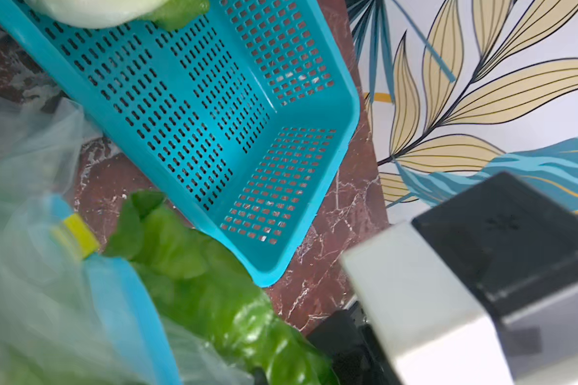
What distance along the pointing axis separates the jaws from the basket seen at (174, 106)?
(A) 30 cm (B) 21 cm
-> (A) 30 cm
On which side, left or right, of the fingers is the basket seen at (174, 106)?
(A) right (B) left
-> (B) left
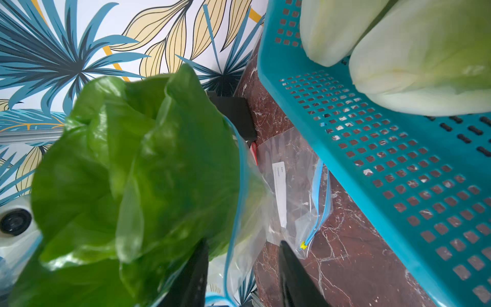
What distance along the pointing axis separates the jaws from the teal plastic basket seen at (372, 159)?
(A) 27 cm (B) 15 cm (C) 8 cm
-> (C) 8 cm
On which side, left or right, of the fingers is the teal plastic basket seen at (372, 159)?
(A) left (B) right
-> (B) right
